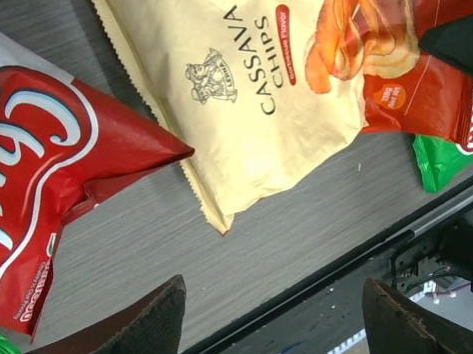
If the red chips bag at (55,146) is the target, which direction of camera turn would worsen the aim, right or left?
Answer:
right
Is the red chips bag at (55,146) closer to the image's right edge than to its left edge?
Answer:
no
